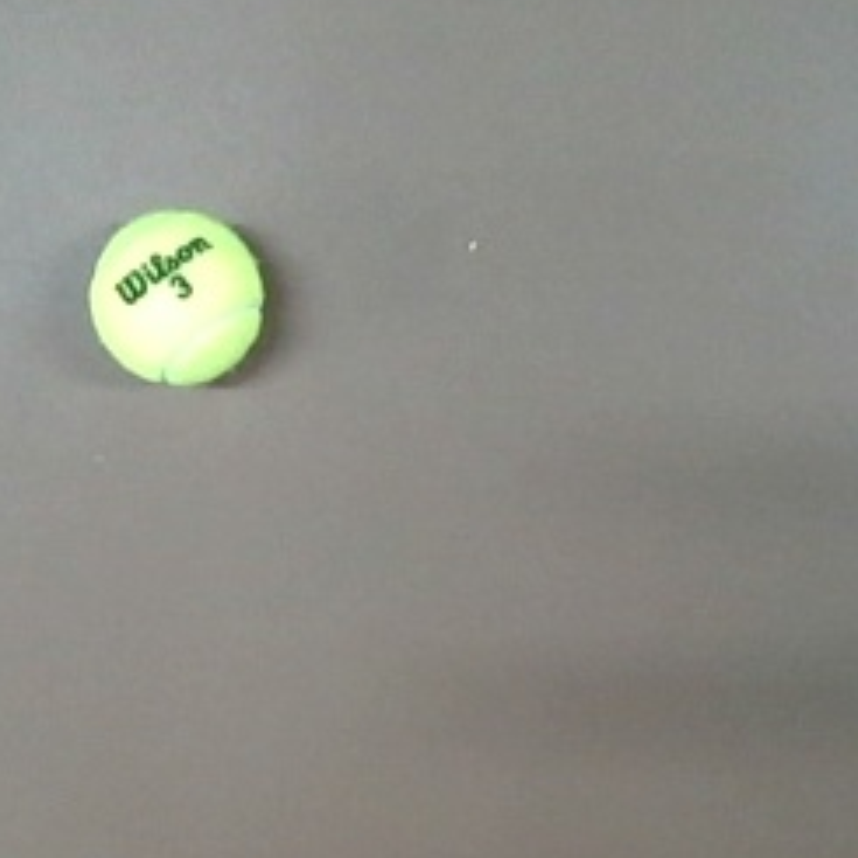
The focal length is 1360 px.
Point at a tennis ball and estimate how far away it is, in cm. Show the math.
Position in the image: (180, 281)
Edges: (175, 211), (175, 383)
Apparent span = 383 - 211 = 172 px
Actual span ≈ 6.5 cm
Depth = focal length × actual span / apparent span = 1360 × 6.5 / 172 = 51.4 cm
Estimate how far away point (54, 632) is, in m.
0.613
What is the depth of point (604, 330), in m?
0.573
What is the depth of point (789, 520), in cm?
58.7
